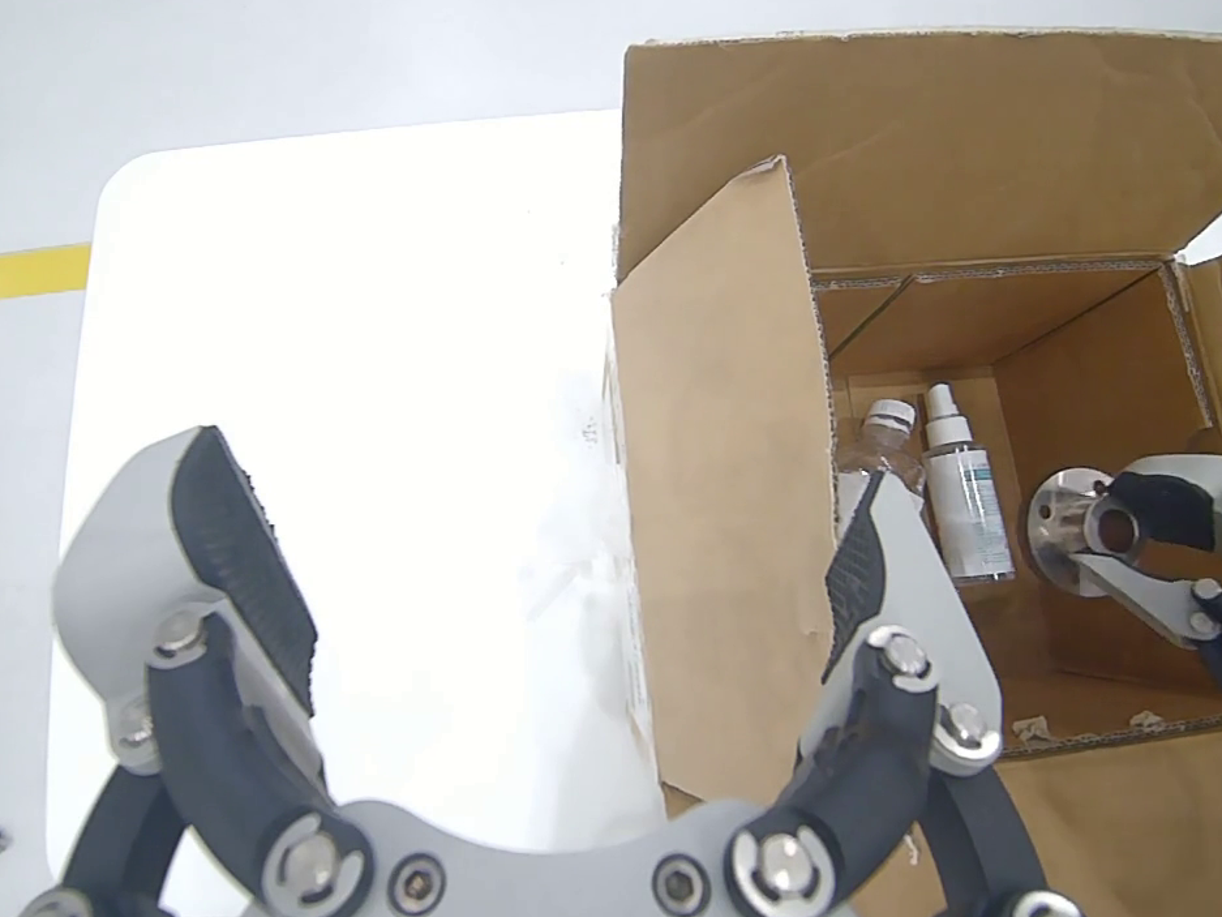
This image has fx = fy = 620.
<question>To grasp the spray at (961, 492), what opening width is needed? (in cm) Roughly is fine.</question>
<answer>Roughly 4cm.</answer>
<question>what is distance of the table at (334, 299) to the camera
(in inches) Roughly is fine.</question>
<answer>Roughly 19in.</answer>
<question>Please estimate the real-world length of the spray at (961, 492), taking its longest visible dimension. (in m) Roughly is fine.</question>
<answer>Roughly 0.13m.</answer>
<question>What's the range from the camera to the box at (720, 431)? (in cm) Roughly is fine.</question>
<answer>Roughly 23cm.</answer>
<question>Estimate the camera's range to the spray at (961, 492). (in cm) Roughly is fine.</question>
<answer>Roughly 41cm.</answer>
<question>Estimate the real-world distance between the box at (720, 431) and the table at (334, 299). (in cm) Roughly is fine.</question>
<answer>Roughly 37cm.</answer>
